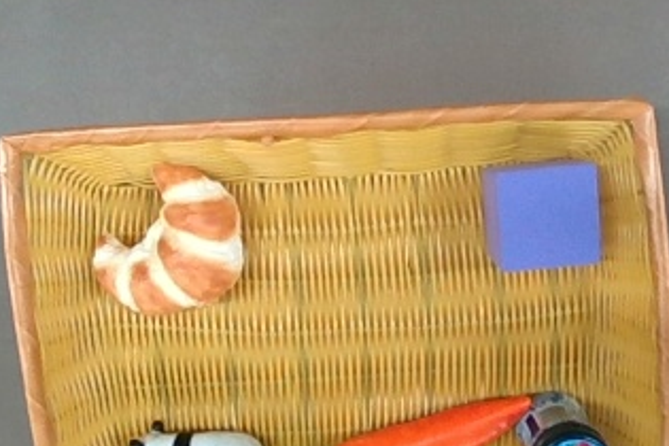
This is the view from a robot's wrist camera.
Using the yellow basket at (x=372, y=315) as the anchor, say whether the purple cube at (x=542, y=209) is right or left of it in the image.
right
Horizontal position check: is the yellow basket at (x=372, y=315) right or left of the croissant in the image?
right
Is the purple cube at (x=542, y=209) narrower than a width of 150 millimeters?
yes
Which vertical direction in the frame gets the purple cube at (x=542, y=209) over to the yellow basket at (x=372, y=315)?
down
